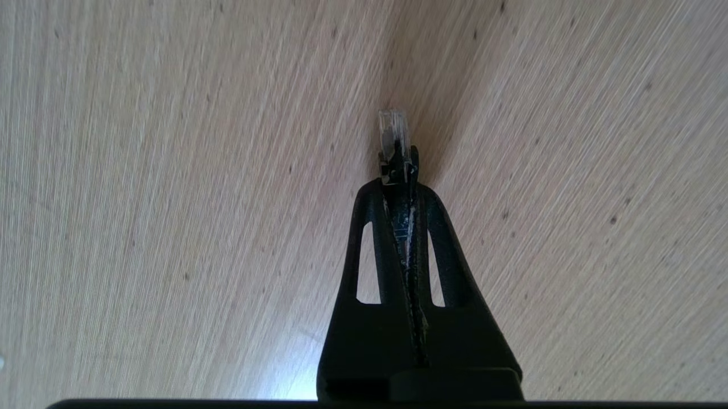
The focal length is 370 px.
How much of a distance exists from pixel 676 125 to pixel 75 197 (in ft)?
0.625

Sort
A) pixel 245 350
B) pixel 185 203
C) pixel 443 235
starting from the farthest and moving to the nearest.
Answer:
1. pixel 245 350
2. pixel 185 203
3. pixel 443 235

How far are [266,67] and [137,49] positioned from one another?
0.037 m

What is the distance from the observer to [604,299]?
0.437 feet

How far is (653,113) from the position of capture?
0.358 ft

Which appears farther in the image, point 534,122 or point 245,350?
point 245,350

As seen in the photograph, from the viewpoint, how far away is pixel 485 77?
0.106 meters

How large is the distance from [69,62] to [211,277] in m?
0.078

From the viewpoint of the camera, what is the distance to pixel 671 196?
119 mm

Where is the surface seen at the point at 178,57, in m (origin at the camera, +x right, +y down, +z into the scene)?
(-0.053, -0.044, 0.105)

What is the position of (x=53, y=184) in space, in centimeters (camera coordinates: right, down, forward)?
(-10.1, -0.9, 12.0)

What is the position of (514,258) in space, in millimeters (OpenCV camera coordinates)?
(51, 16, 127)

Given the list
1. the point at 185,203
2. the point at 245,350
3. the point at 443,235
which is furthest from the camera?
the point at 245,350

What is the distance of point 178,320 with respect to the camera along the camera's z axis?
139 mm

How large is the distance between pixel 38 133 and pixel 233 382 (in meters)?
0.111

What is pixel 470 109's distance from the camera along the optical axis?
109 mm

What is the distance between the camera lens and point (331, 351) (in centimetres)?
7.2

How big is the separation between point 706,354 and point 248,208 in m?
0.179

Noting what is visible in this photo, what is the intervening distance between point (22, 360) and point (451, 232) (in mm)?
177

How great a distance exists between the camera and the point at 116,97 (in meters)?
0.109

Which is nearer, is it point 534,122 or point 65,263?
point 534,122

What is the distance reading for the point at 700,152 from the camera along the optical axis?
114mm

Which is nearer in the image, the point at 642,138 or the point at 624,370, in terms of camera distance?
the point at 642,138
